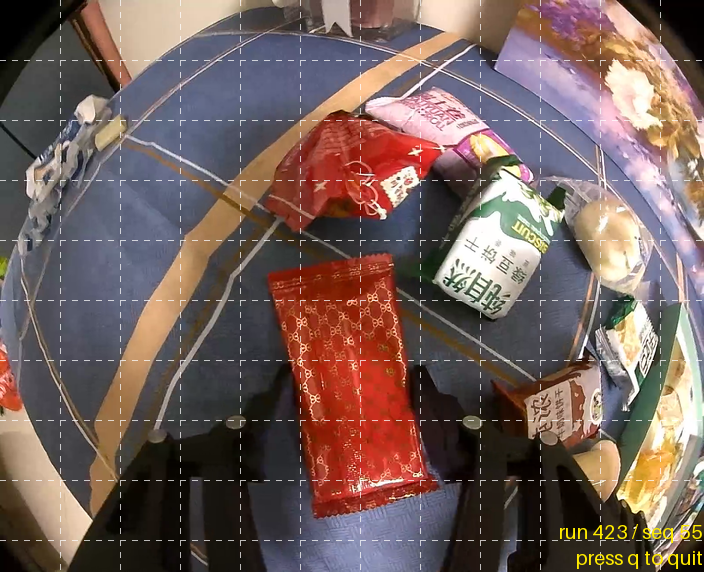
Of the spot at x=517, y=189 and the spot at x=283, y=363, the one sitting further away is the spot at x=283, y=363.
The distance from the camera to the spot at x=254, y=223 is 13.8 centimeters.
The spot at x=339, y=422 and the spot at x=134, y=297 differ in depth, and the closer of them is the spot at x=339, y=422.
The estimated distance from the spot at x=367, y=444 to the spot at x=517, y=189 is 12.5 centimeters.
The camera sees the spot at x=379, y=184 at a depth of 11.0 centimeters.
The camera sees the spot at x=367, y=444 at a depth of 10.4 centimeters.
